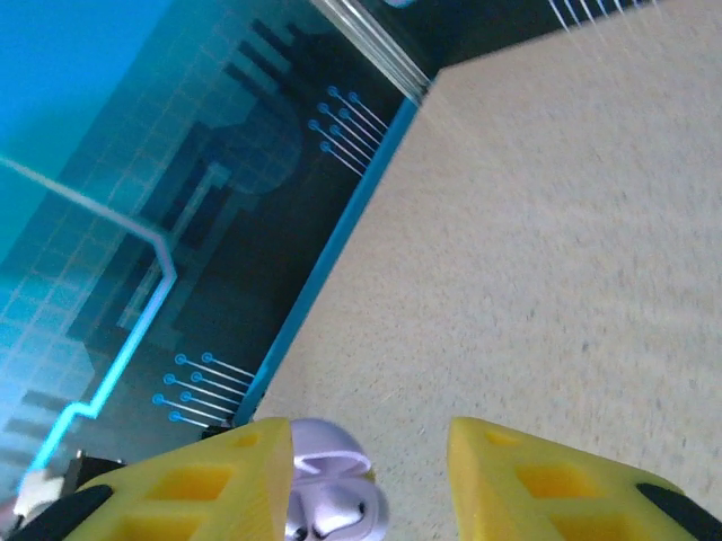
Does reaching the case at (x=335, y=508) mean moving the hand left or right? left
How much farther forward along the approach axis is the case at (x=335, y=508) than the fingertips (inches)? 1.0
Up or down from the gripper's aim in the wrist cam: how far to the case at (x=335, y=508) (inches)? down: 2.3
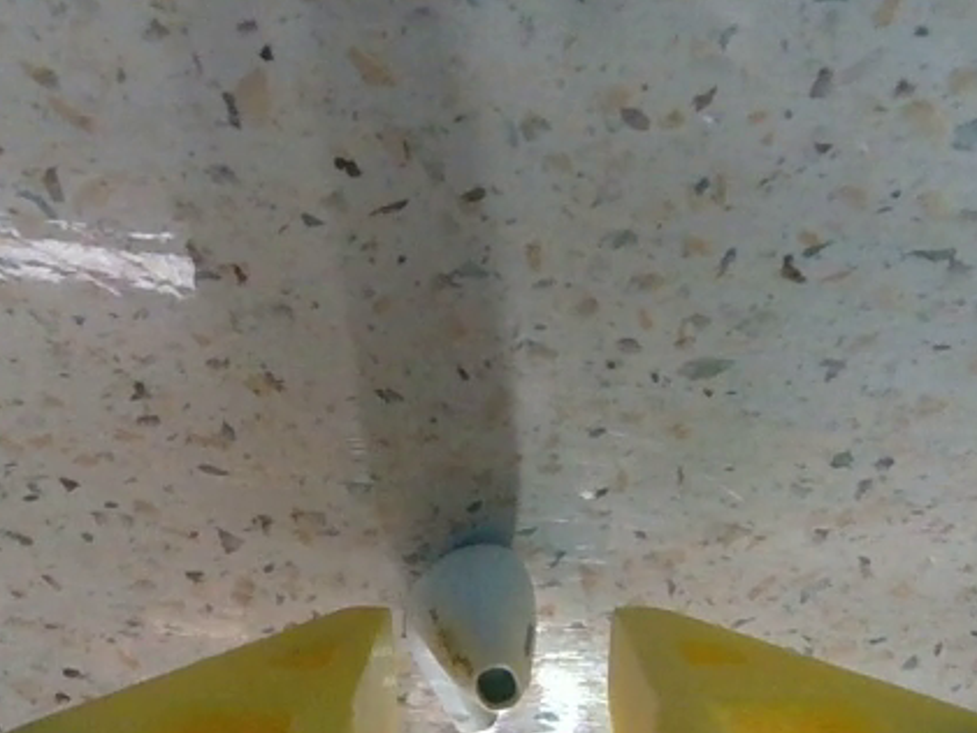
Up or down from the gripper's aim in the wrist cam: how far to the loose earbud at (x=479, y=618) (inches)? up: 0.2
